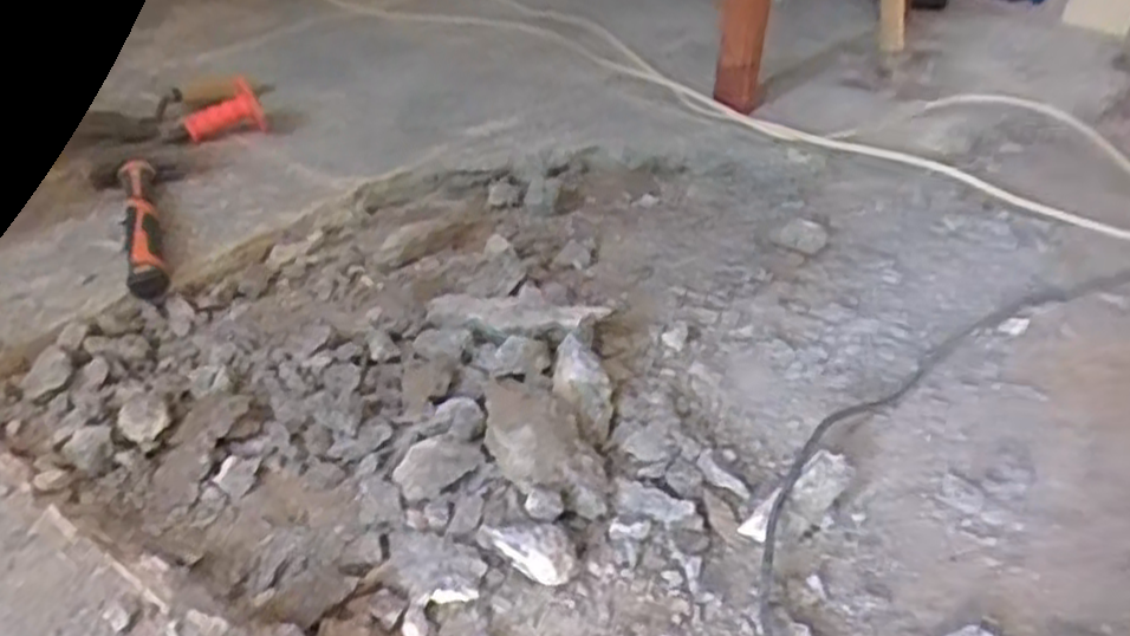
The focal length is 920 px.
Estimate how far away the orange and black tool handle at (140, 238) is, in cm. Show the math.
Edge pixels: (138, 159), (149, 301)
Actual size ≈ 15.4 cm
Size in pixels = √((149 - 138)² + (301 - 159)²) = 142 px
Distance = focal length × actual size / size in pixels = 920 × 15.4 / 142 = 99.8 cm
